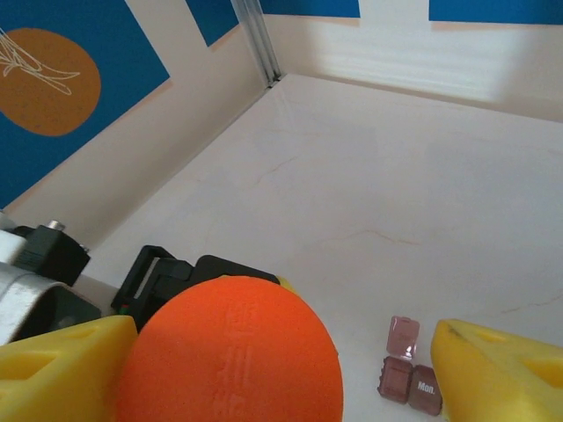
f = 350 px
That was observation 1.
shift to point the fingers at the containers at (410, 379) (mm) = 124 right; 224 down
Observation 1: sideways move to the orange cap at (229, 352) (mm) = 12 left
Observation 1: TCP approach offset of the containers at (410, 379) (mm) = 156
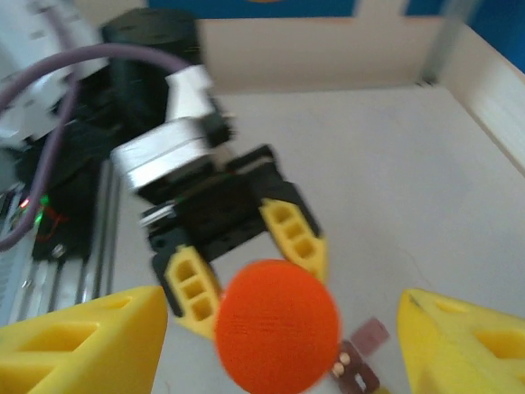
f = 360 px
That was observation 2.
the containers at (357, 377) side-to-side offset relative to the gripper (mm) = 83 right
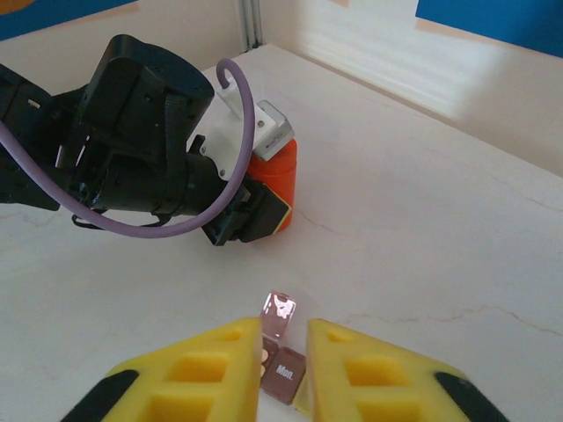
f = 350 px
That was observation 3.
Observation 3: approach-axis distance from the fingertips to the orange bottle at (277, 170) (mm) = 249
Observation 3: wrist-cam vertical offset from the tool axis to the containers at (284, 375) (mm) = 176 down
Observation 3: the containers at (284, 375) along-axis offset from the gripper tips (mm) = 123
